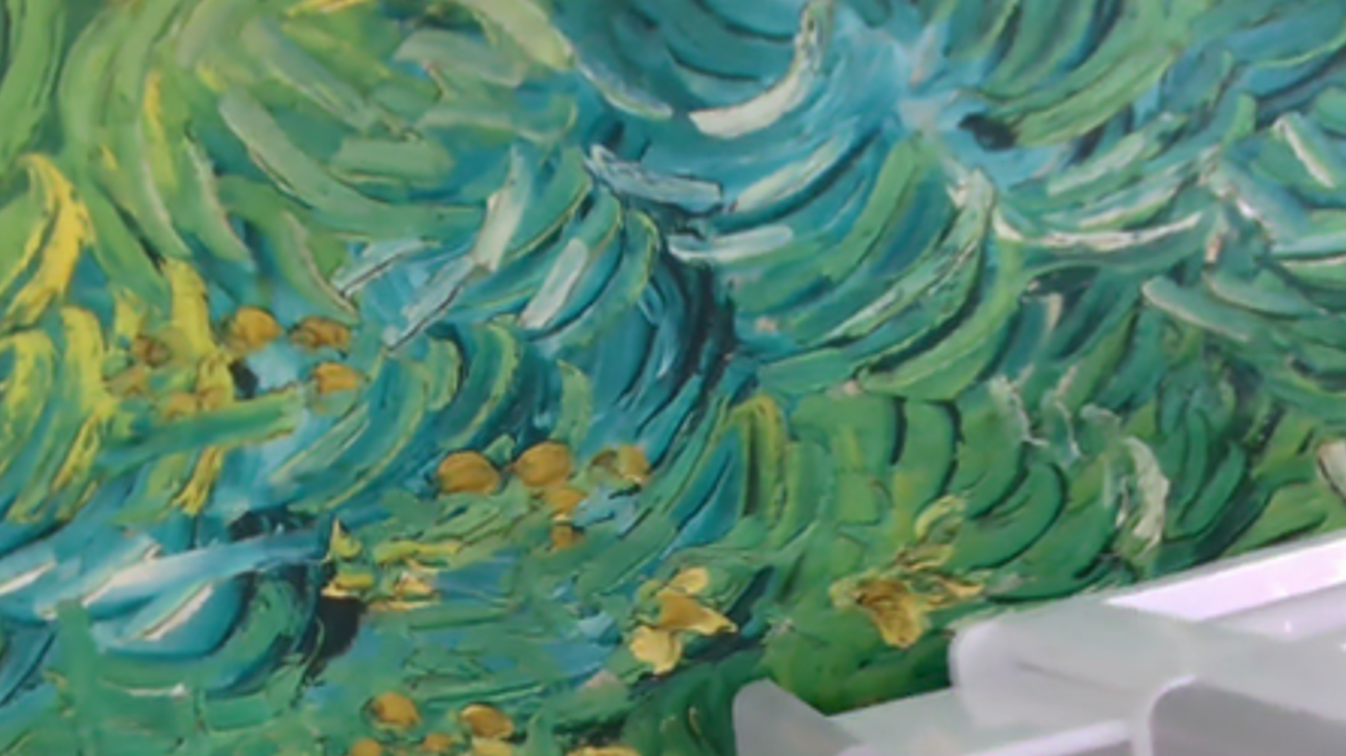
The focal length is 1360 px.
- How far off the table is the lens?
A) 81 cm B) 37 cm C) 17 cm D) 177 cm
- B
